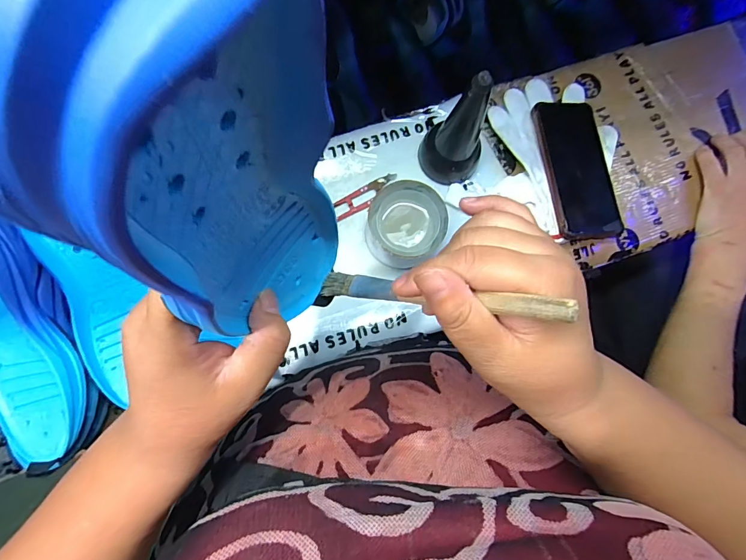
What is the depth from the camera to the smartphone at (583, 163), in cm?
45.9
